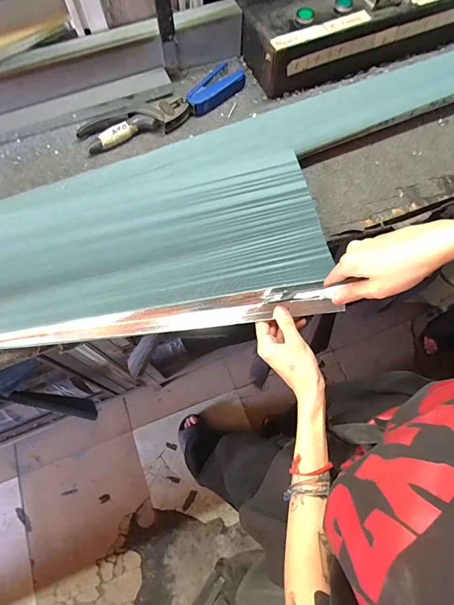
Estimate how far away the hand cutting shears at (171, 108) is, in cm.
59.4
